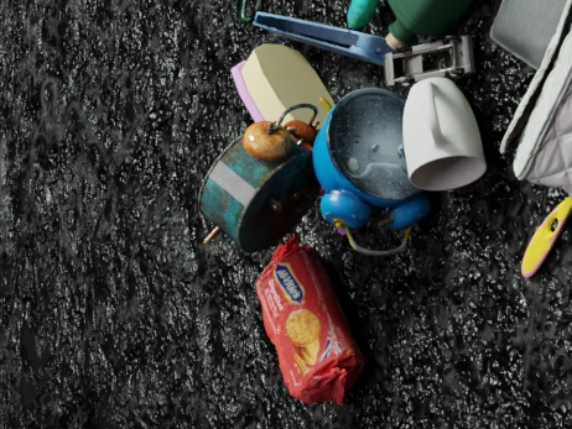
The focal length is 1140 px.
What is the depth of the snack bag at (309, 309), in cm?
116.4
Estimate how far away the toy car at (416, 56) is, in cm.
108.9
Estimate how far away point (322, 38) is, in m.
1.192
